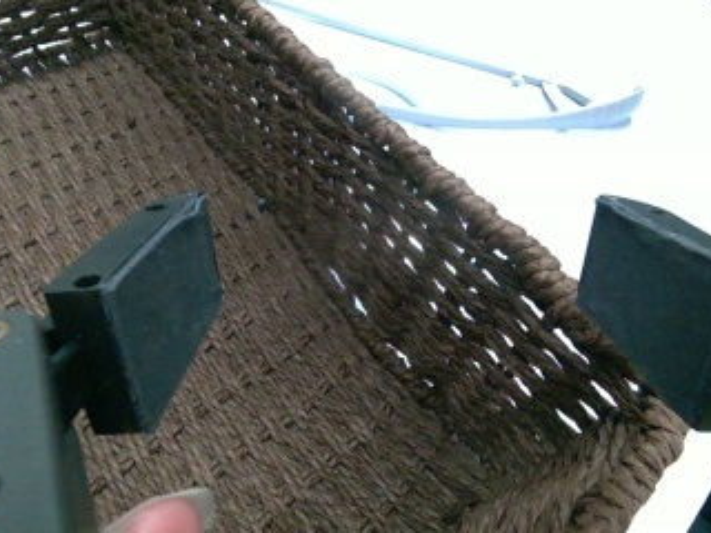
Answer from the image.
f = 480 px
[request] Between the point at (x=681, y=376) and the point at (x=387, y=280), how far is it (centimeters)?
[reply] They're about 12.9 cm apart.
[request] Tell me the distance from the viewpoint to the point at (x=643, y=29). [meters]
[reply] The camera is 0.450 m from the point at (x=643, y=29).
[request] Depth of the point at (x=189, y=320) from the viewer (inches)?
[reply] Approximately 3.6 in.
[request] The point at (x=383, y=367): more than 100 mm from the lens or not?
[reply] Yep.
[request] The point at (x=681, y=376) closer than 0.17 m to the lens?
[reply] Yep.
